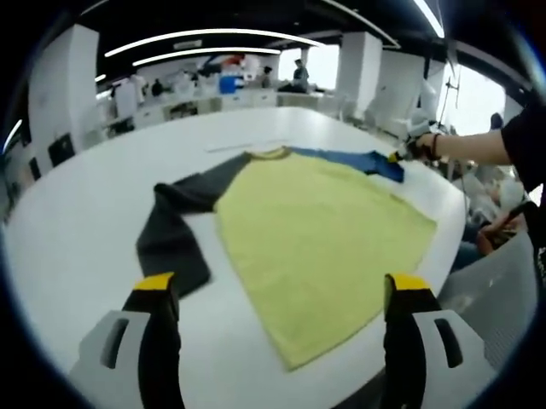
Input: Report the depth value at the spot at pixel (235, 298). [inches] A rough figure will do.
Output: 7 inches from the camera.
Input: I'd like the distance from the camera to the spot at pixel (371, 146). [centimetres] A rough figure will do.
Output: It's roughly 62 centimetres from the lens.
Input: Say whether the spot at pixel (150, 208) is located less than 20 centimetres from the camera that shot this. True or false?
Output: False.
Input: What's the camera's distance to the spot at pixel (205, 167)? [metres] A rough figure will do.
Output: Estimated at 0.39 metres.
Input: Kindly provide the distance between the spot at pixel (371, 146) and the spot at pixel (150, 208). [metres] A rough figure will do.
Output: Close to 0.72 metres.
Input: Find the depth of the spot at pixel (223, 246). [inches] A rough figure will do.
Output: 9 inches from the camera.
